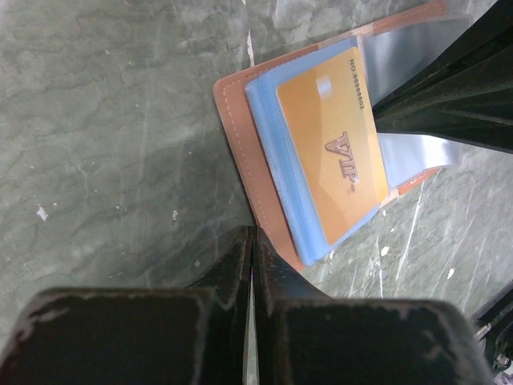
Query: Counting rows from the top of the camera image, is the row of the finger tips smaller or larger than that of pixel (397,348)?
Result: smaller
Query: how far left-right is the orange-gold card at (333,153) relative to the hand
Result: 0.036 m right
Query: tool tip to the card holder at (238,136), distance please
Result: 0.046 m
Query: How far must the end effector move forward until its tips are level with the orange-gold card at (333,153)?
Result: 0.031 m
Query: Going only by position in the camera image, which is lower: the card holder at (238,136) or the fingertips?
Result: the fingertips
